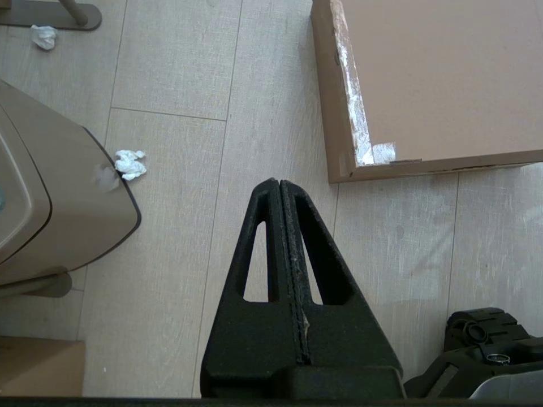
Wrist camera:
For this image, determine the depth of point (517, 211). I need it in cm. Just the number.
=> 63.7
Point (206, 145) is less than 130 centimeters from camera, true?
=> Yes
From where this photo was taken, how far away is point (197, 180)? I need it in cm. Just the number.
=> 62.4
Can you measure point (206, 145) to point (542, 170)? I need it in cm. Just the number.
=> 56.7
